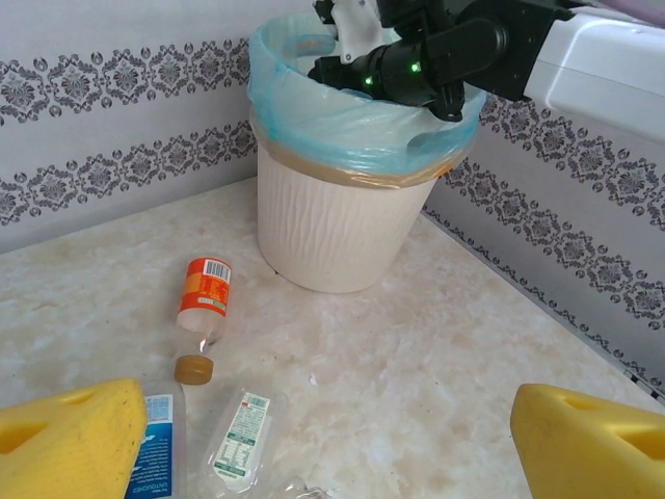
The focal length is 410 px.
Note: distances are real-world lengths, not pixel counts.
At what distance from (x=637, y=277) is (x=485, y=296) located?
21.3cm

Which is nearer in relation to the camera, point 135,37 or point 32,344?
point 32,344

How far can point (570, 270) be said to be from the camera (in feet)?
2.168

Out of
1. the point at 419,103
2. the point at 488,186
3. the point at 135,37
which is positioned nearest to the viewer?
the point at 419,103

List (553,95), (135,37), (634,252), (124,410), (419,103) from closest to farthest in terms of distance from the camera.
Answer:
1. (124,410)
2. (553,95)
3. (419,103)
4. (135,37)
5. (634,252)

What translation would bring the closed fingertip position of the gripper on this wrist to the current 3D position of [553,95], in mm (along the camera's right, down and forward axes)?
(149, -138, 172)

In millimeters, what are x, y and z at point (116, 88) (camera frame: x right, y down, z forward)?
(-268, -211, 520)

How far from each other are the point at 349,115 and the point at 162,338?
341 mm

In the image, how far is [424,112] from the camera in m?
0.379

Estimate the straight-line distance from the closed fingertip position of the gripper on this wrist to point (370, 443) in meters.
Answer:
0.400

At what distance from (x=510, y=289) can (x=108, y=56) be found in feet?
2.171

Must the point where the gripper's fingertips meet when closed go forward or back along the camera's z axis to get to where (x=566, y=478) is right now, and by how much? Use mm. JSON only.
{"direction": "back", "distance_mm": 19}

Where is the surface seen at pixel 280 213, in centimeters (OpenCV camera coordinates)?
(-5.8, -5.0, 51.9)

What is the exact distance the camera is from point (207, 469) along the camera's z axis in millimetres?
358

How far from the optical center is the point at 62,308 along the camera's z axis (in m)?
0.501

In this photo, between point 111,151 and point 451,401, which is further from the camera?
point 111,151

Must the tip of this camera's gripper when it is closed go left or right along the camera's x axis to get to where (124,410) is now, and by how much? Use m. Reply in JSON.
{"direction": "left", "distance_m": 0.043}

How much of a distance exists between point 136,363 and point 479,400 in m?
0.417

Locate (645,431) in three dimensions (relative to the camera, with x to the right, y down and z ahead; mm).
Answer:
(56, 31, 71)

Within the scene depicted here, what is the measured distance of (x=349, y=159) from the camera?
0.411 meters

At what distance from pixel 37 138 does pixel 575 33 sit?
0.563 meters

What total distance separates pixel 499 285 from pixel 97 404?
0.674 metres

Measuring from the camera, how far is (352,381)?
50.0 centimetres

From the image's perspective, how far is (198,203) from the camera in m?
0.679

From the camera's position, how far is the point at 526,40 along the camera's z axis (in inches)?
10.34

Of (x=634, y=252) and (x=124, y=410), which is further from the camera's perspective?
(x=634, y=252)

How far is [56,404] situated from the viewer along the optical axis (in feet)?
0.251
